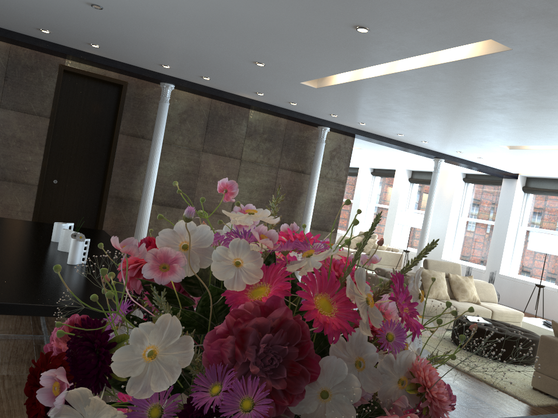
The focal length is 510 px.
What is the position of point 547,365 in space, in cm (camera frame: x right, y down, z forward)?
(268, 156, 503)

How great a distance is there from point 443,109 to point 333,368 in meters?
6.66

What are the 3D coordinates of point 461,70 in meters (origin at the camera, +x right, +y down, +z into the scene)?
(1.75, -1.33, 4.88)

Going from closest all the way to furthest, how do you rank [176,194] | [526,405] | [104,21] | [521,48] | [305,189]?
1. [521,48]
2. [526,405]
3. [104,21]
4. [176,194]
5. [305,189]

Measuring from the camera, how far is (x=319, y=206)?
31.9 ft

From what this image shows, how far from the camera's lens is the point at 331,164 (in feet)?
32.0

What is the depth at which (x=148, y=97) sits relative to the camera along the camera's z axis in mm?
8014

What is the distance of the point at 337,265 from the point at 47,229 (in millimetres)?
5164

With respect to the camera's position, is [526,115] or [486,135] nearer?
[526,115]

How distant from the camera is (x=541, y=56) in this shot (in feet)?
13.5

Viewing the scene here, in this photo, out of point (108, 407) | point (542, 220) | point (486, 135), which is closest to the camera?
point (108, 407)

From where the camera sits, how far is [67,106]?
7.71m

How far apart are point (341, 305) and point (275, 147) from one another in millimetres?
8733

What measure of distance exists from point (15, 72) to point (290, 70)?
4.00 m

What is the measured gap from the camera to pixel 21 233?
4.57 metres

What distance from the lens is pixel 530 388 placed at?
5.19m

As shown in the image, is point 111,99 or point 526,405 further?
point 111,99

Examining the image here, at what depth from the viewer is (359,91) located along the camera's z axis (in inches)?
255

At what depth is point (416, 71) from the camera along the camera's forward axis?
516 centimetres

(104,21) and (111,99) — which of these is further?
(111,99)

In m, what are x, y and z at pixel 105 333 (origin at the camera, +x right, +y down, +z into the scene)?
(-0.17, 0.12, 0.49)

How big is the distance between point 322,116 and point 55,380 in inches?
338

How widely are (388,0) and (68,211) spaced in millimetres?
6066
